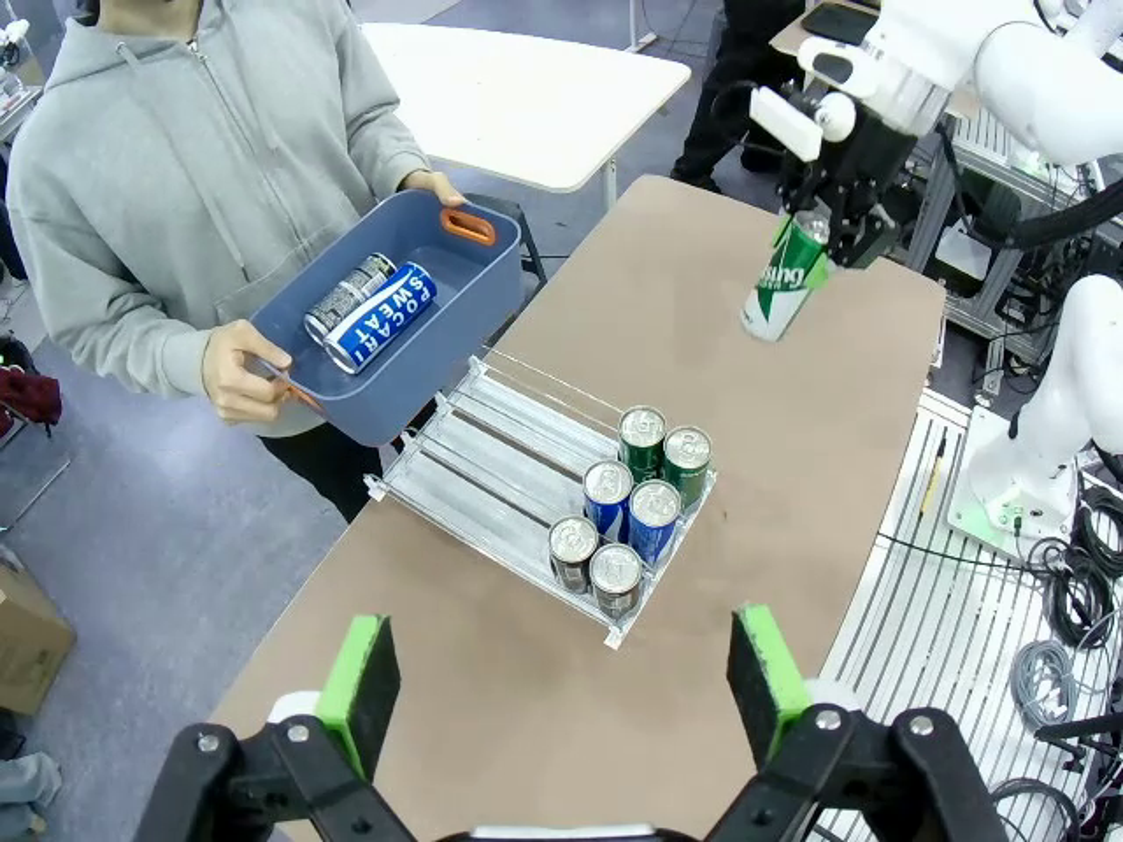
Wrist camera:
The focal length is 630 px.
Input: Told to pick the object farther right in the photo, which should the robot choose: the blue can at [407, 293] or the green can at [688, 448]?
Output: The green can.
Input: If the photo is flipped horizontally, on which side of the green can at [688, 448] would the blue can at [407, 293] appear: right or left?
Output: Right.
